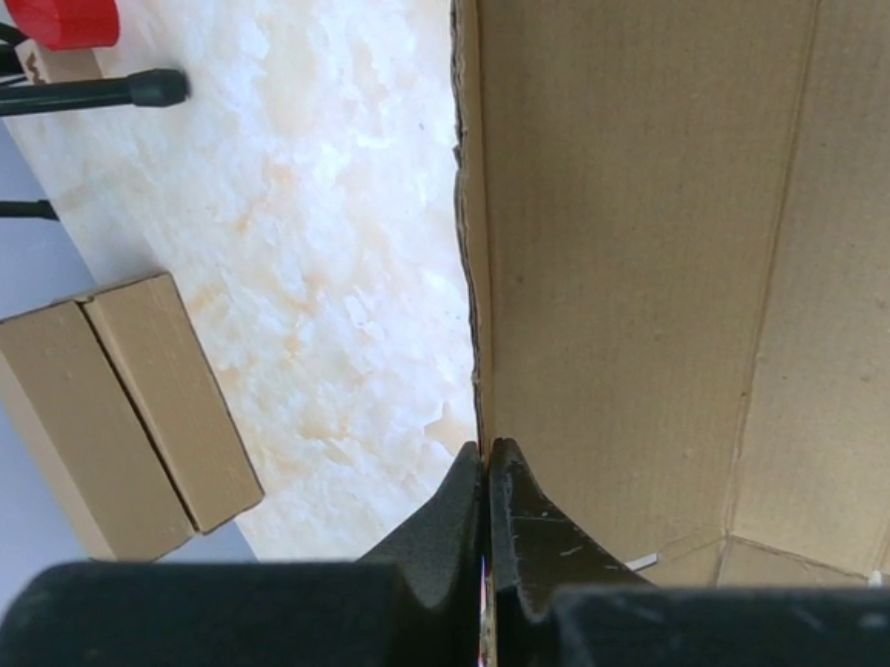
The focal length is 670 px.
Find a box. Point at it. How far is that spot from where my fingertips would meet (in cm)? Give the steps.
Where the fingertips would meet: pixel (492, 455), depth ≈ 14.9 cm
Box: pixel (94, 365), depth ≈ 42.8 cm
Forward = object depth - fingertip depth = 42.8 - 14.9 = 27.9 cm
Right of the fingertips ≈ -25.8 cm
Down from the fingertips ≈ -2.2 cm
Straight-line distance = √(forward² + right² + down²) = √(27.9² + (-25.8)² + (-2.2)²) = 38.1 cm
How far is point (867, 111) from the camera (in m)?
0.17
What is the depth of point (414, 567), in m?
0.08
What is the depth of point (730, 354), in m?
0.20
